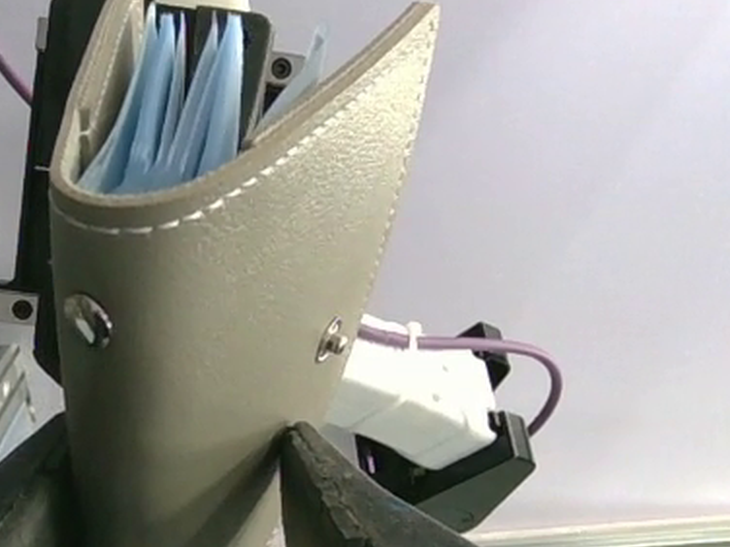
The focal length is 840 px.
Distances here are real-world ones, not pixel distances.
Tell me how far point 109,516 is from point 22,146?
72.7 cm

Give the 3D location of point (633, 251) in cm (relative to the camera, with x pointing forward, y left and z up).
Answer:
(87.4, -25.1, 1.9)

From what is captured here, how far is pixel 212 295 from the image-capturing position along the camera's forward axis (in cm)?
10.4

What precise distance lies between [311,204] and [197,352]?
24 mm

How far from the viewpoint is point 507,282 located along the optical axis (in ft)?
2.854

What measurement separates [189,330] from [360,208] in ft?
0.104

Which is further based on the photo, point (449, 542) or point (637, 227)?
point (637, 227)

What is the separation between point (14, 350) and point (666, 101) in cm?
67.2

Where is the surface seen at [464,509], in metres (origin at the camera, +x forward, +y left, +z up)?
(0.510, -0.057, -0.140)

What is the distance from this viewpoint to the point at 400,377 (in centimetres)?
44.5

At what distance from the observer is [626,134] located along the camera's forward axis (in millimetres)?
828

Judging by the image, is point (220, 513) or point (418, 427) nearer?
point (220, 513)

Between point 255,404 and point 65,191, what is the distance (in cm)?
4.4

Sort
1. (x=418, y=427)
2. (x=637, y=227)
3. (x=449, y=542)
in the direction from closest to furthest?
1. (x=449, y=542)
2. (x=418, y=427)
3. (x=637, y=227)

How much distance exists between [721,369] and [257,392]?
905 millimetres

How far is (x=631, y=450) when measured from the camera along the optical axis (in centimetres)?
96.8

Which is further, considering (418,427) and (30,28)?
(30,28)

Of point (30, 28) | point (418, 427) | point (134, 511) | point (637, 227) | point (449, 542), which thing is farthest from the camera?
point (637, 227)

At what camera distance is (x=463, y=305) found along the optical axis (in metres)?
0.873

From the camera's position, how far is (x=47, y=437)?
0.118 metres

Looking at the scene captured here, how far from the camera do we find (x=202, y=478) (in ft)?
0.383

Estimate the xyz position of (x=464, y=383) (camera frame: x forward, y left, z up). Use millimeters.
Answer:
(480, -53, -61)

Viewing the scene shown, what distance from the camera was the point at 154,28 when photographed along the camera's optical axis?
0.123 metres
